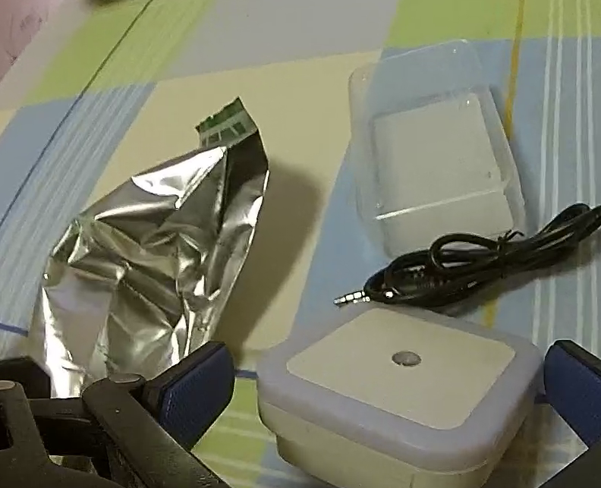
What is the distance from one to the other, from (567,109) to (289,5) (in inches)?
7.70

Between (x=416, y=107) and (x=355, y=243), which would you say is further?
(x=416, y=107)

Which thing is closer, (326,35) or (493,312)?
(493,312)

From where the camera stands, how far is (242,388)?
0.202 meters

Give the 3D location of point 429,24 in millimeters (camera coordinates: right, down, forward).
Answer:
(66, -116, 279)

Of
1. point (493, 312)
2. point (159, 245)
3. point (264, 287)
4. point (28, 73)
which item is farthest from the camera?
point (28, 73)

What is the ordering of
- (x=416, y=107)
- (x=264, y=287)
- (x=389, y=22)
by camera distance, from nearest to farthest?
(x=264, y=287) → (x=416, y=107) → (x=389, y=22)

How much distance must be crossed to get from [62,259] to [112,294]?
0.081 ft

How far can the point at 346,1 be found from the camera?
0.319 m

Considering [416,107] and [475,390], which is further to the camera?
[416,107]

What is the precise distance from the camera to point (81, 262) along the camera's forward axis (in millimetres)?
198

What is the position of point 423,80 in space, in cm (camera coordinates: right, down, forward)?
(5.7, -7.7, 25.5)

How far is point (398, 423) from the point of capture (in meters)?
0.101

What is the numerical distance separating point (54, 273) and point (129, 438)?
140 mm

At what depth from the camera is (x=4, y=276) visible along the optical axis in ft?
0.961

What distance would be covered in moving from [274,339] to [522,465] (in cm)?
9.9

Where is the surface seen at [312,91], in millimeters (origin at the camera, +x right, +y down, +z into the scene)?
(5, -77, 280)

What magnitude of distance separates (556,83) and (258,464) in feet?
0.649

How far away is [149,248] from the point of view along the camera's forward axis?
201 mm

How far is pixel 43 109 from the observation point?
0.383m

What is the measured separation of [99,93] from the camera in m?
0.363

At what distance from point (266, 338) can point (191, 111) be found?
0.154 metres

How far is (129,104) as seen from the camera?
34.0cm
